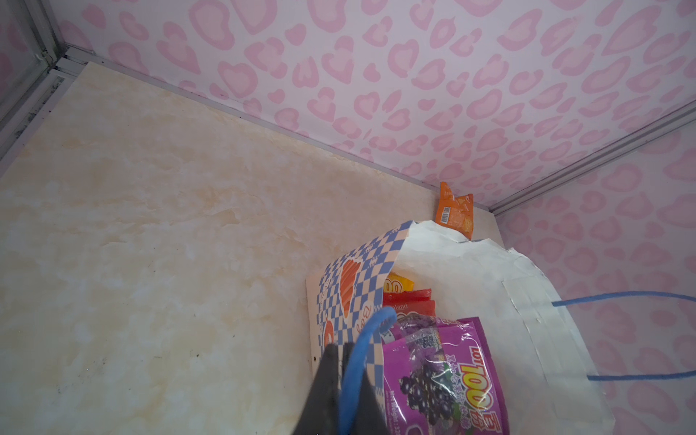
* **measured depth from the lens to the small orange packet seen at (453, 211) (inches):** 26.3
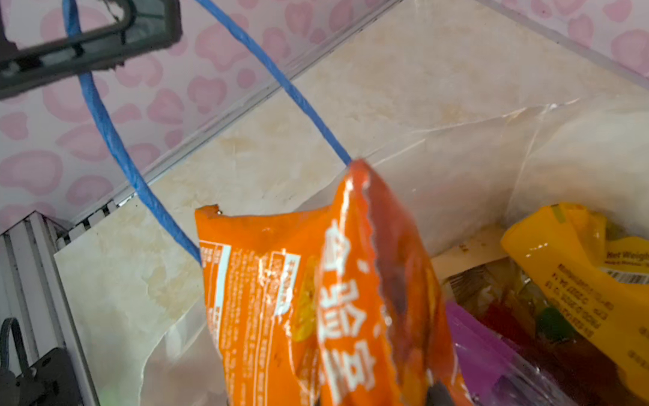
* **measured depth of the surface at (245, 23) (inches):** 25.1
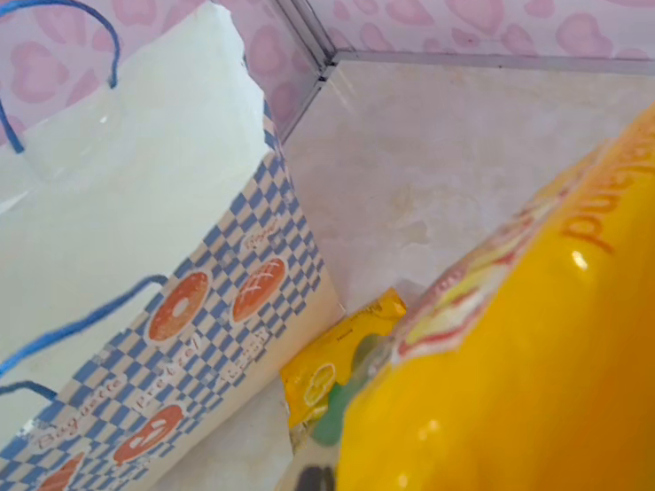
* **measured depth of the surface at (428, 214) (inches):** 24.3
